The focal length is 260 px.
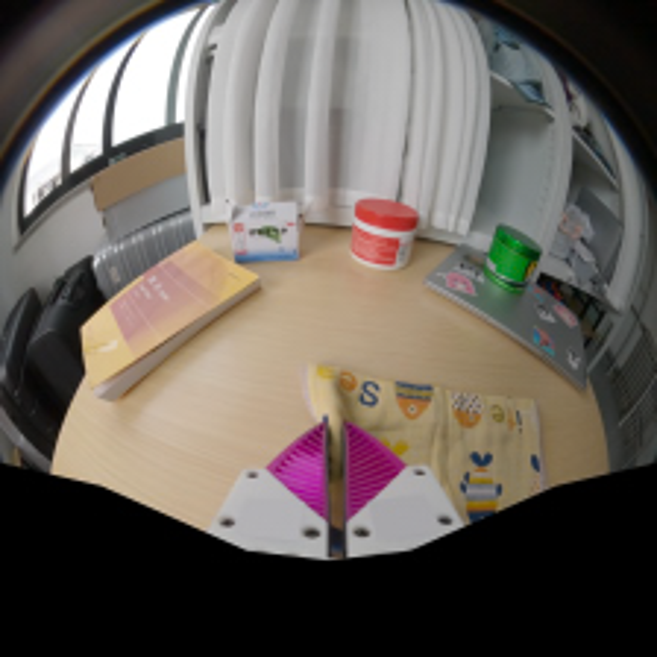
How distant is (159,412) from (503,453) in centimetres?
31.2

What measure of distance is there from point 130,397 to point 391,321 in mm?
302

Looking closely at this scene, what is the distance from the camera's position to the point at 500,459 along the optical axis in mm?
162

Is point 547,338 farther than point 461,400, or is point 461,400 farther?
point 547,338

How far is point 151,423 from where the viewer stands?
17.7 cm

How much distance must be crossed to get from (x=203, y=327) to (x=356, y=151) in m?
0.365

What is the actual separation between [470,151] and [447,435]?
1.356ft

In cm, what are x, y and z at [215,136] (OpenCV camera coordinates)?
(-18.4, -31.1, 29.5)

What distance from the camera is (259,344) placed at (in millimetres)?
257

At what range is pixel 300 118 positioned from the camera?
0.311 m

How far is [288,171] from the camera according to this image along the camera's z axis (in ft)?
1.238

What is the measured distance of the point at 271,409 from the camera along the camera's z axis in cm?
20.5

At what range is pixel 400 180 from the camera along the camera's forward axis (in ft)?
1.228

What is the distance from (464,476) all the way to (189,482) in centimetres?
21.5

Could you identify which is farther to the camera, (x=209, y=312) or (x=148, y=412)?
(x=209, y=312)

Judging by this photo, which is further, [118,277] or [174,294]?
[118,277]

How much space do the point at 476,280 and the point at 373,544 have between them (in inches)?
15.36

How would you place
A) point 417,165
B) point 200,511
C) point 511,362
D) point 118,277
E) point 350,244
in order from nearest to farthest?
point 200,511 < point 511,362 < point 417,165 < point 350,244 < point 118,277

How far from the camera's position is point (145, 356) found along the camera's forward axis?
0.675 feet

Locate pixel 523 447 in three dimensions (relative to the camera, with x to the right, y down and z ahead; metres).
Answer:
(0.184, 0.113, 0.167)

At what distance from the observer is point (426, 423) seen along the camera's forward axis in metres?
0.192

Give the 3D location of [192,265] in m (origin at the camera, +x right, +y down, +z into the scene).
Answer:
(-0.193, -0.088, 0.319)

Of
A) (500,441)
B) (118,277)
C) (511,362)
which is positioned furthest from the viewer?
(118,277)
